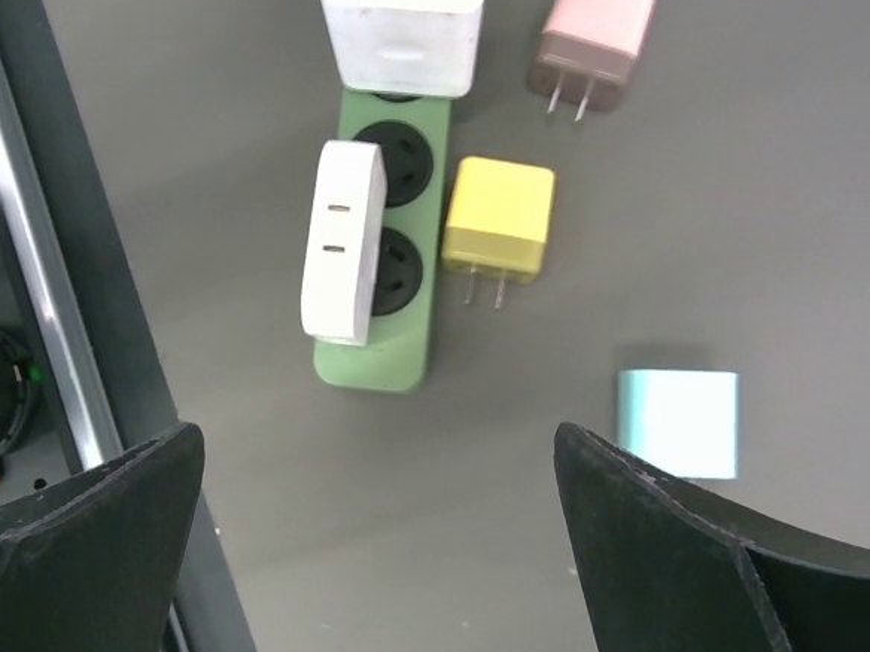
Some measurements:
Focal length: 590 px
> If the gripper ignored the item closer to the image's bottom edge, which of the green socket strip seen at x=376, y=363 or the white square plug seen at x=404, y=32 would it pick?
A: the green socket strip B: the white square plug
B
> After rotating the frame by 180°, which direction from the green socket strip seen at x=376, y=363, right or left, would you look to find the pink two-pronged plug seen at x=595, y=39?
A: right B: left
B
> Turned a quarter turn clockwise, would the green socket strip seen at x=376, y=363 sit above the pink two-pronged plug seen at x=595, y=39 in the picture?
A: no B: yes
B
